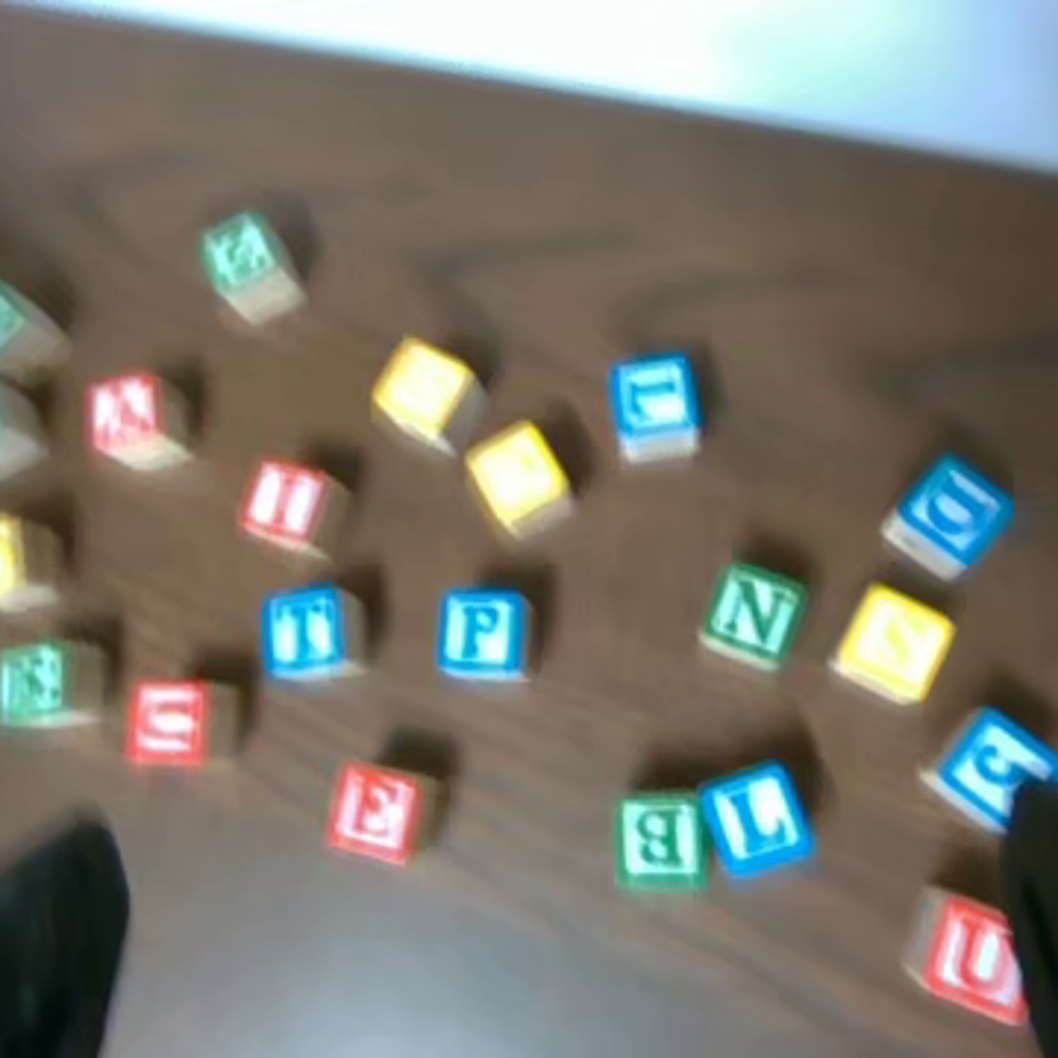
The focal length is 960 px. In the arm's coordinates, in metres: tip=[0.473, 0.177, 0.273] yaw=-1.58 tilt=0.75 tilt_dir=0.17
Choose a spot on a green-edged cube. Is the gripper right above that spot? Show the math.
Green-edged cube: pixel (656, 818)
Going straight down, the gripper lands at: (653, 841)
Gap right in the picture ≈ 0.001 m
Gap up in the picture ≈ 0.008 m
Picture right, in the arm's axes = (cos(yaw), sin(yaw)) = (cos(-1.58), sin(-1.58)) = (-0.009, -1.000)
Picture up, in the arm's axes = (-sin(yaw), cos(yaw)) = (1.000, -0.009)
Move = gap right · picture right + gap up · picture up = 0.001 · (-0.009, -1.000) + 0.008 · (1.000, -0.009) = (0.008, -0.001) m
New position = tip + move = (0.473, 0.177) + (0.008, -0.001) = (0.481, 0.176) m
Distance to move = √(0.008² + (-0.001)²) = 0.008 m
Lined up (within 0.02 m)? 0.008 < 0.02, so yes
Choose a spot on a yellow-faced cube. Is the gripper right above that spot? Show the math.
Yellow-faced cube: pixel (891, 648)
Going straight down, the gripper lands at: (653, 841)
Gap right in the picture ≈ 0.082 m
Gap up in the picture ≈ 0.064 m
Picture right, in the arm's axes = (cos(yaw), sin(yaw)) = (cos(-1.58), sin(-1.58)) = (-0.009, -1.000)
Picture up, in the arm's axes = (-sin(yaw), cos(yaw)) = (1.000, -0.009)
Move = gap right · picture right + gap up · picture up = 0.082 · (-0.009, -1.000) + 0.064 · (1.000, -0.009) = (0.063, -0.083) m
New position = tip + move = (0.473, 0.177) + (0.063, -0.083) = (0.536, 0.094) m
Distance to move = √(0.063² + (-0.083)²) = 0.104 m
Lined up (within 0.02 m)? 0.104 ≥ 0.02, so no
